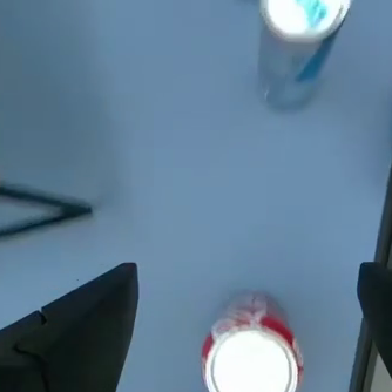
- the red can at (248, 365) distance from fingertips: 14.7cm.
